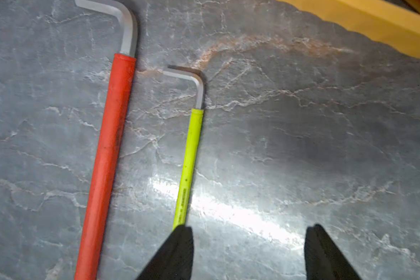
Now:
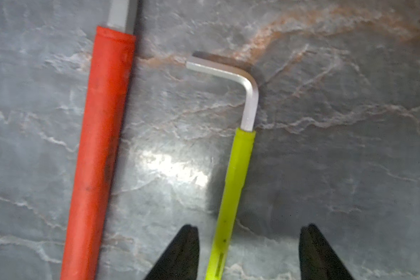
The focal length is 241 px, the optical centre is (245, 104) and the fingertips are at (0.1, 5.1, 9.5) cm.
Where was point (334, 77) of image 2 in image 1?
[247, 75]
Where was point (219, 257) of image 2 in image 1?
[183, 192]
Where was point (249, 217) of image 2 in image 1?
[203, 167]
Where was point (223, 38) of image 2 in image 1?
[184, 57]
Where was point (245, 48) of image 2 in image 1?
[197, 61]
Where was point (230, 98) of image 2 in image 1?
[189, 91]
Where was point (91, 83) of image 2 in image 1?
[110, 85]
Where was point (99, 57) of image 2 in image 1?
[114, 70]
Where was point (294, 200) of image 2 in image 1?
[230, 154]
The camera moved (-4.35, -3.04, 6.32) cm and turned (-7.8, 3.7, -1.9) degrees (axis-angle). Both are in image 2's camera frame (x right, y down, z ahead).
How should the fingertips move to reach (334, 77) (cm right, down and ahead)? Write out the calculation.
Match in image 1: (247, 75)
Lens distortion: small
Without the rotation = (247, 75) rotated by (7.8, -3.7, 1.9) degrees = (233, 41)
Shift in x = 233 - 334 = -101 px
Pixels from centre = 233 - 245 = -12 px
Depth = (focal length * move right - pixels from centre * move ahead) / shift = (241 * (-4.35) - (-12) * 6.32) / (-101) = (-1048.35 - (-75.84)) / (-101) = -972.51 / (-101) = 9.6 cm
Right of the camera = (x - centre x) * depth / focal length = (334 - 245) * 9.6 / 241 = 3.5 cm
Down from the camera = (y - centre y) * depth / focal length = (77 - 104) * 9.6 / 241 = -1.1 cm
From the fingertips = (right, down, depth) - fingertips = (3.5, -1.1, 9.6) - (0.1, 5.1, 9.5) = (3.4, -6.2, 0.1) cm
Is that point where the fingertips would close? no
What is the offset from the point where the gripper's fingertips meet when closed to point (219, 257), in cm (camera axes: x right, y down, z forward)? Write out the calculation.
Match in image 1: (183, 192)
Lens distortion: small
Without the rotation = (183, 192) rotated by (7.8, -3.7, 1.9) degrees = (167, 155)
Shift in y = 155 - 257 = -102 px
Pixels from centre = 155 - 104 = 51 px
Depth = (focal length * move down - pixels from centre * move ahead) / shift = (241 * (-3.04) - 51 * 6.32) / (-102) = (-732.64 - 322.32) / (-102) = -1054.96 / (-102) = 10.3 cm
Right of the camera ~ -1.1 cm
Down from the camera ~ 6.1 cm
From the fingertips = (right, down, depth) - fingertips = (-1.1, 6.1, 10.3) - (0.1, 5.1, 9.5) = (-1.2, 1.0, 0.8) cm
Is that point where the fingertips would close? maybe
